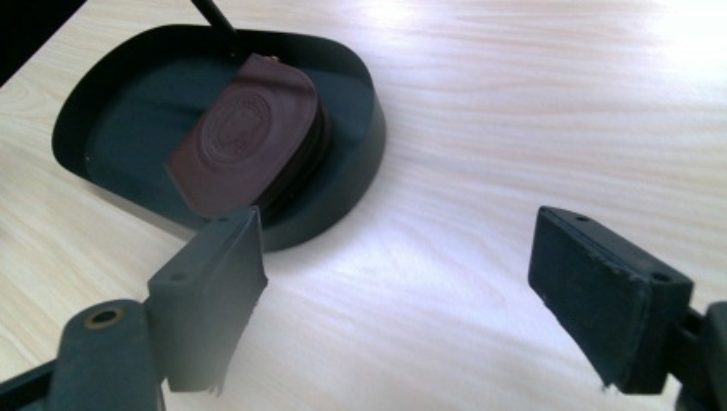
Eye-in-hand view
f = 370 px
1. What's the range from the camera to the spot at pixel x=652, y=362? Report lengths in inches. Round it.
3 inches.
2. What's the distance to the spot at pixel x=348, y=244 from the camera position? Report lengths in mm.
Approximately 212 millimeters.
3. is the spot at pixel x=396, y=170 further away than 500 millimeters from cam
No
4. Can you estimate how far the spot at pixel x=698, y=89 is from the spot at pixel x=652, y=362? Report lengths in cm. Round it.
About 19 centimeters, straight-line.
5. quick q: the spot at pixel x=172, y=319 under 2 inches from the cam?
No
